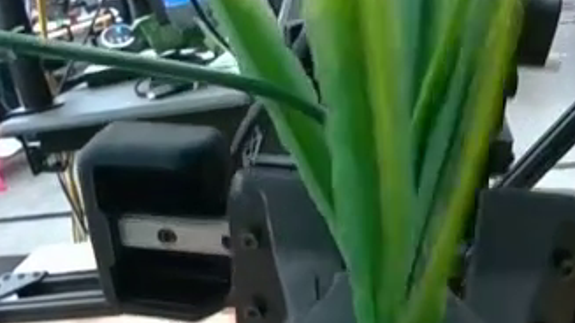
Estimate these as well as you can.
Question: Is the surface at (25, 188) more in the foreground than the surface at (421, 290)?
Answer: no

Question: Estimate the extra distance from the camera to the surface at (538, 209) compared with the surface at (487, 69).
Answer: 5.8 cm

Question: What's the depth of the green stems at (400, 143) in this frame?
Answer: 7.5 cm

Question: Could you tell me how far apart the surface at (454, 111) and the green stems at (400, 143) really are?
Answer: 1.1 cm

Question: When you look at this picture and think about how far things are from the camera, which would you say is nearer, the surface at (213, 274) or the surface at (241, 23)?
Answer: the surface at (241, 23)

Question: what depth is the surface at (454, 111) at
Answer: 7.9 cm

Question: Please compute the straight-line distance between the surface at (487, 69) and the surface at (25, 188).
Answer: 410.4 cm

